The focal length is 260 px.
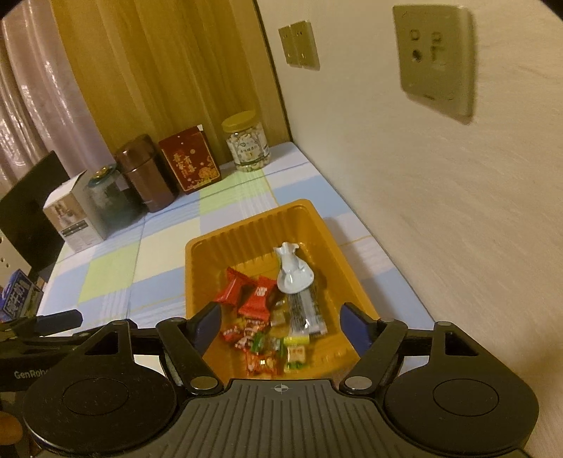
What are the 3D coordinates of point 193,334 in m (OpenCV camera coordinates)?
(-0.034, 0.035, 0.094)

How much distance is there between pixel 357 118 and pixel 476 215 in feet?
0.70

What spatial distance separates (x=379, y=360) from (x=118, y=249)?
679mm

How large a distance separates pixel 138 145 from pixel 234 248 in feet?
1.27

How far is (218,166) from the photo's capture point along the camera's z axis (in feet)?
2.21

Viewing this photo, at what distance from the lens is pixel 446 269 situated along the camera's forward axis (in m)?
0.24

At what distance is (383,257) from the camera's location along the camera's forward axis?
0.38 meters

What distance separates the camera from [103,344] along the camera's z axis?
6.8 cm

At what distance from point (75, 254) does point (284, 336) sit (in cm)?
70.4

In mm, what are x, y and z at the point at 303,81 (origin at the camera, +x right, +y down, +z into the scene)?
(46, -318, 448)

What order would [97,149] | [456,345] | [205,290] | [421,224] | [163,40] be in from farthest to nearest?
[97,149] > [163,40] > [205,290] > [421,224] > [456,345]

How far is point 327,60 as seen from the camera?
31.3cm

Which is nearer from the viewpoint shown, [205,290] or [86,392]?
[86,392]

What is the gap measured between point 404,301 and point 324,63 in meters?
0.36

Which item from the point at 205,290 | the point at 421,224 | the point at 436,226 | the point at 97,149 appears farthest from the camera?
the point at 97,149

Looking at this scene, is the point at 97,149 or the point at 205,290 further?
the point at 97,149

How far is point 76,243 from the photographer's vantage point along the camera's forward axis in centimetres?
60.7

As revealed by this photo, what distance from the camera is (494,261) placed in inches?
6.43

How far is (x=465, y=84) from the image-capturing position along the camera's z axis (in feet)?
0.41

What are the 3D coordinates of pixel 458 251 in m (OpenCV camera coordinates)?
(0.172, 0.007, 0.212)

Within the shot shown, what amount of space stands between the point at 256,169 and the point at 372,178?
0.38m

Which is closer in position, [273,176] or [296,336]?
[296,336]

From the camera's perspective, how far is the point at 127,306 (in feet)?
1.45
